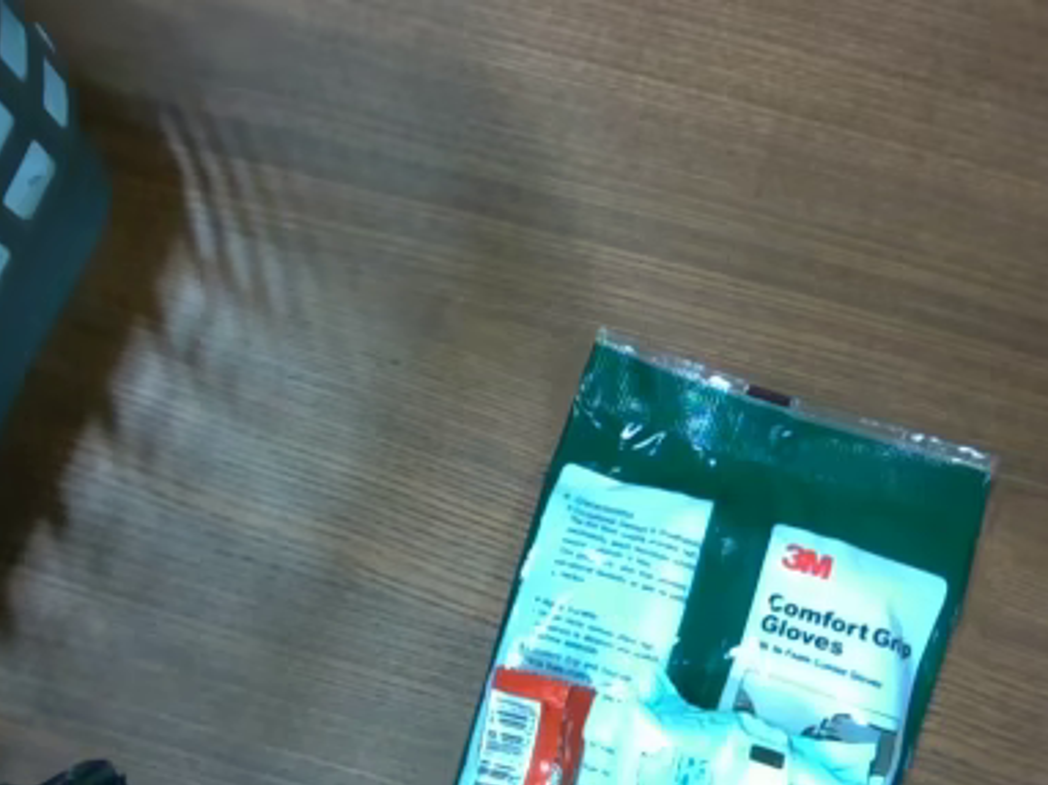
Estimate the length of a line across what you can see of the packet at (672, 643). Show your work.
True span ≈ 13.6 cm
Edges: (513, 590), (919, 726)
Apparent span = √((919 - 513)² + (726 - 590)²) = 428 px
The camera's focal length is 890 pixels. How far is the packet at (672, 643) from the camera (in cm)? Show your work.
Distance from the camera = focal length · true span / apparent span = 890 · 13.6 / 428 = 28.3 cm
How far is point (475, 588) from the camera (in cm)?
29.2
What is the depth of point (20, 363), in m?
0.29
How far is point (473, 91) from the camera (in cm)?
32.2
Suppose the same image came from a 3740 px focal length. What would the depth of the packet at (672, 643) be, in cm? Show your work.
Distance from the camera = focal length · true span / apparent span = 3740 · 13.6 / 428 = 118.8 cm
